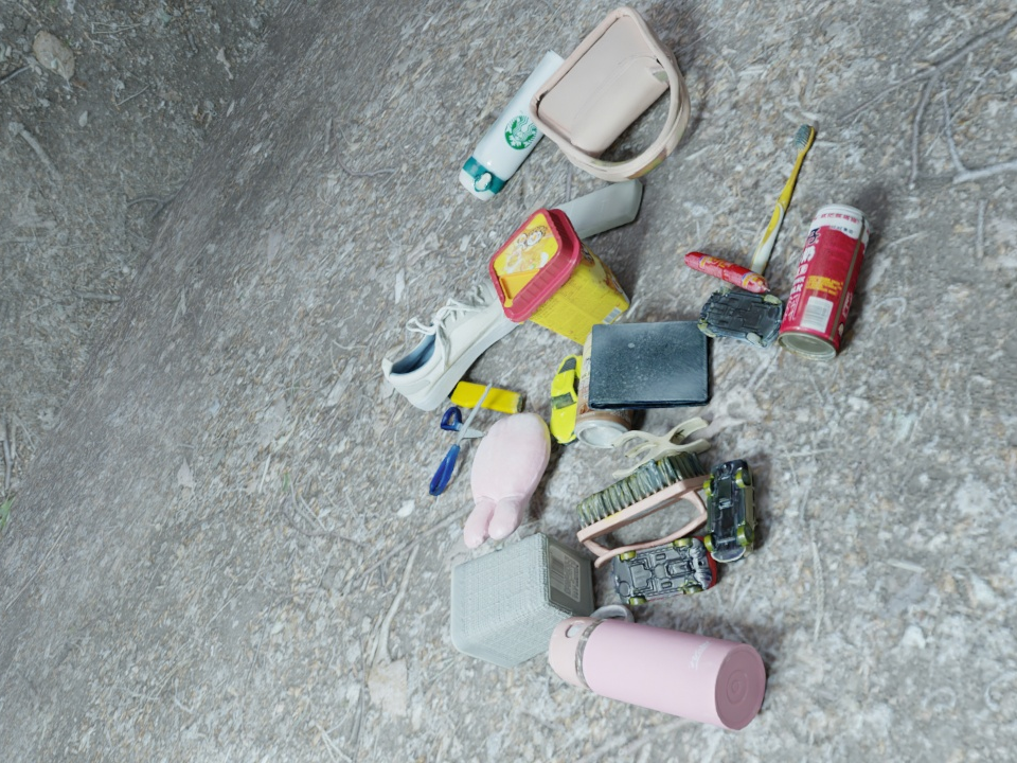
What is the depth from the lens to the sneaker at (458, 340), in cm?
121.9
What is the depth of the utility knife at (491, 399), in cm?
118.8
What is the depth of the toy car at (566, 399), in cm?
106.3
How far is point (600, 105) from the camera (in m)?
1.149
